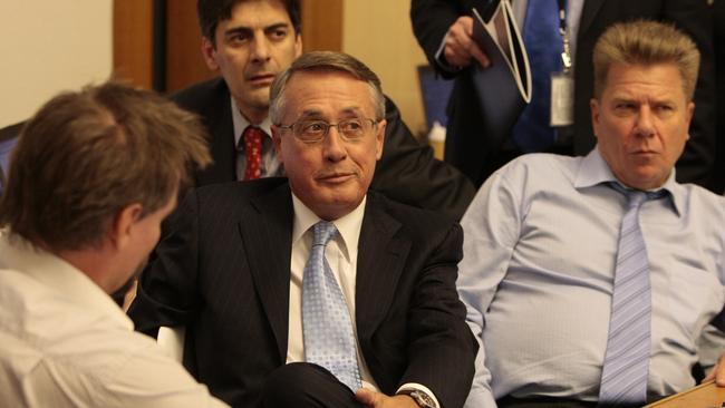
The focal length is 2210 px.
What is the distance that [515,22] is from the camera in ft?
21.9

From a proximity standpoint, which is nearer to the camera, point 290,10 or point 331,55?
point 331,55

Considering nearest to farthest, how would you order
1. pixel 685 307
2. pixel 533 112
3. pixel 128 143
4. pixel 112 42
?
pixel 128 143 → pixel 685 307 → pixel 533 112 → pixel 112 42

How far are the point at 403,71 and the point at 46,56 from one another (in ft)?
12.1

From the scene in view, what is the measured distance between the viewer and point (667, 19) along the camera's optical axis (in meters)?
7.11

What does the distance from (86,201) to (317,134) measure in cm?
220

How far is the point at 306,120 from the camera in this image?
5.24 metres

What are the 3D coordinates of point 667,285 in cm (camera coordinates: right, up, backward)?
(82, -22, -594)

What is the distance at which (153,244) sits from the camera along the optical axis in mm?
3289

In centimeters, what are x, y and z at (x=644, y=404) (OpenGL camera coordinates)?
(72, -51, -567)

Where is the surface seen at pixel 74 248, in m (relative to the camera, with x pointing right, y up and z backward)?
(-0.41, -0.06, -3.15)

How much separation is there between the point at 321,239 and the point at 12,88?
3018 millimetres

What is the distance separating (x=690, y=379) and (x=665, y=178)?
2.10 feet

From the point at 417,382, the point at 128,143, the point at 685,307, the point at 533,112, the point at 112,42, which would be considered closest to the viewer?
the point at 128,143

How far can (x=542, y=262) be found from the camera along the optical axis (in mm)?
5970

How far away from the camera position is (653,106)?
6077 millimetres

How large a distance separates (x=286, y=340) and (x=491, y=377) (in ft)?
3.25

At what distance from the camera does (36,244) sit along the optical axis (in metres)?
3.15

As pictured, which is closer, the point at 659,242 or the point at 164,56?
the point at 659,242

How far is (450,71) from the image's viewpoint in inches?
279

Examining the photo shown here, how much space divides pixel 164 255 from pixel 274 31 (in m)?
1.88

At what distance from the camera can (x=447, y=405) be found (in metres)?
4.82

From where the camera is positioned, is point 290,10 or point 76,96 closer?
point 76,96
